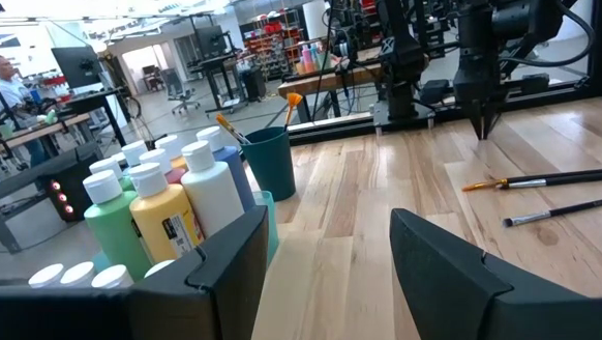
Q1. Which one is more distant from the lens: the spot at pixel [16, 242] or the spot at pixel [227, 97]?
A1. The spot at pixel [227, 97].

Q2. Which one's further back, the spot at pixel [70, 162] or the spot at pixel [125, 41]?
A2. The spot at pixel [125, 41].

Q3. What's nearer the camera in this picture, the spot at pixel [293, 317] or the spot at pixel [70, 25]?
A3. The spot at pixel [293, 317].

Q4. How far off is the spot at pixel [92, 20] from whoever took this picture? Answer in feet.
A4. 12.6 ft.

